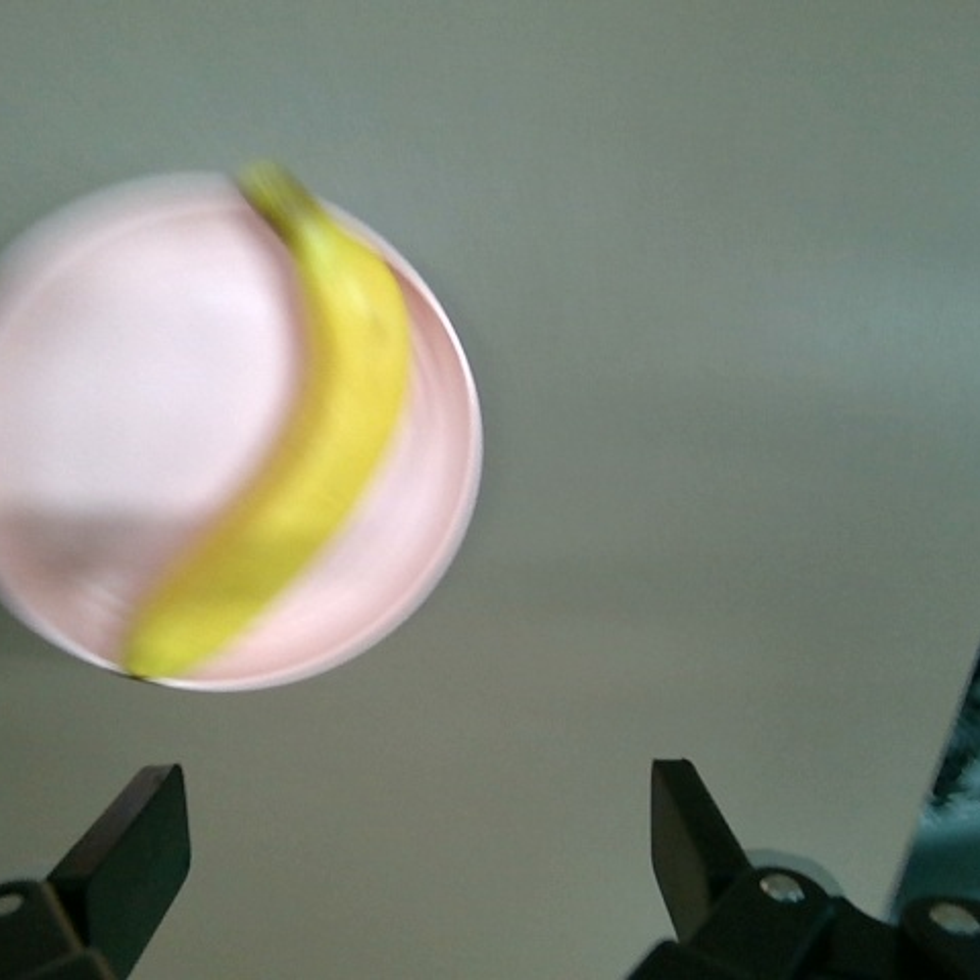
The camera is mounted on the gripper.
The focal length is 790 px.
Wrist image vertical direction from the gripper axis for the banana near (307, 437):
Up
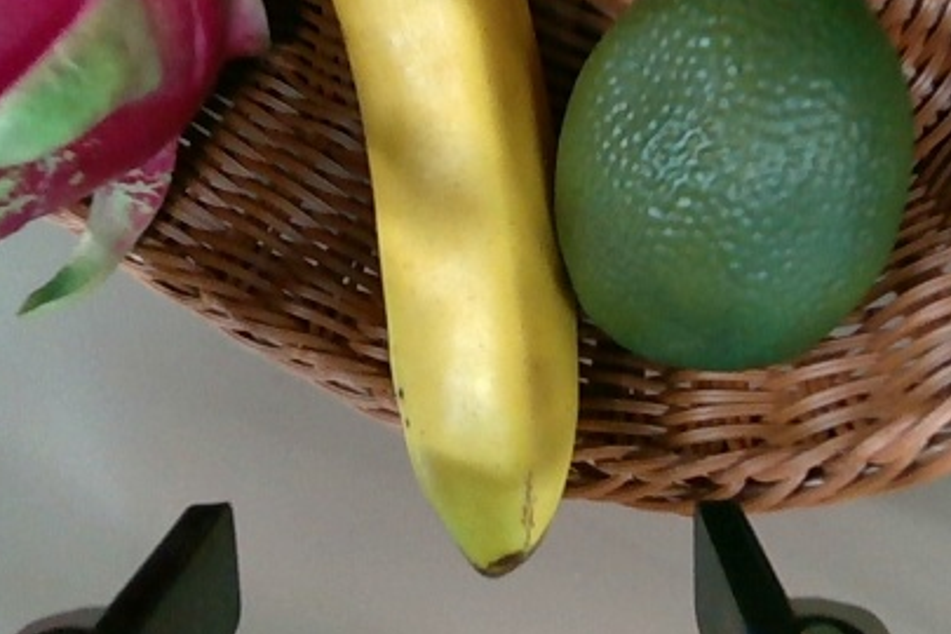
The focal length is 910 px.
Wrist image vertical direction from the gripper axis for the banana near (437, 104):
Up
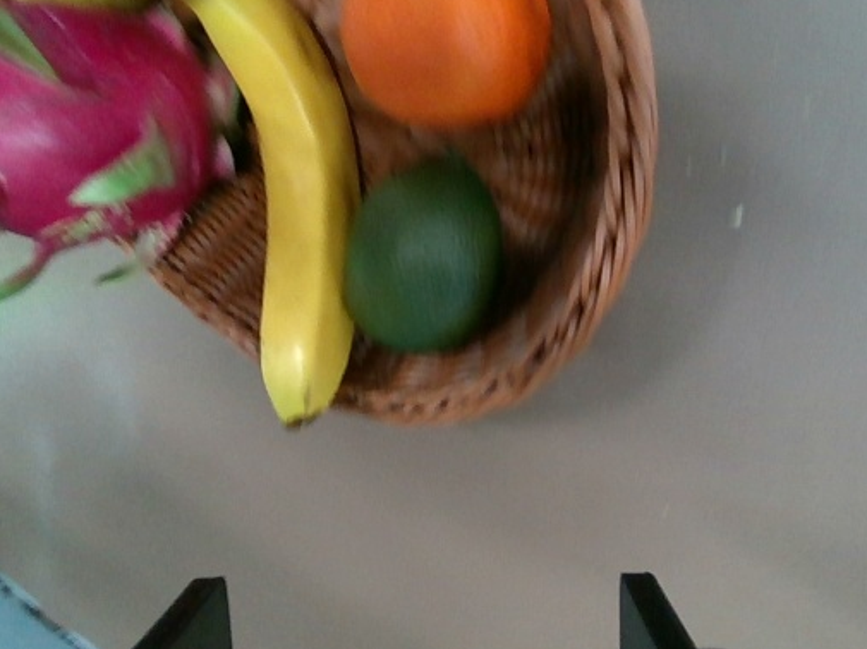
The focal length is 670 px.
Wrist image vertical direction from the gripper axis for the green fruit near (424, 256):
Up
